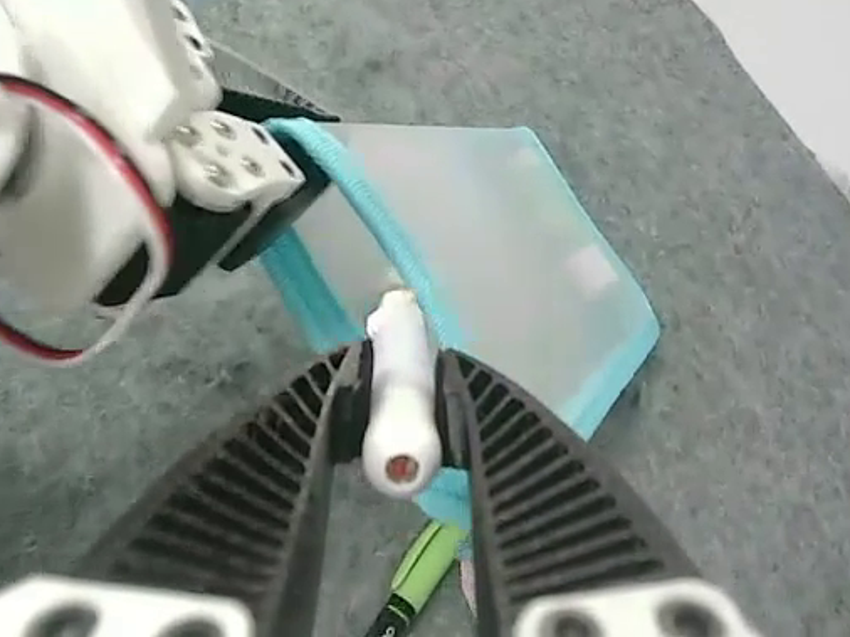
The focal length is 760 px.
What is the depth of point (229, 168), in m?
0.168
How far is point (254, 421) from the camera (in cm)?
10.4
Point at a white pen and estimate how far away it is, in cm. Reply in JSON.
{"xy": [393, 402], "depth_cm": 12.2}
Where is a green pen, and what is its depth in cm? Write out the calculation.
Position in the image: (420, 580)
Edge pixels: (394, 570), (432, 595)
Span in the image = √((432 − 394)² + (595 − 570)²) = 45 px
True span ≈ 1.7 cm
Depth = focal length × true span / span in the image = 760 × 1.7 / 45 = 28.7 cm
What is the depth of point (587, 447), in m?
0.102
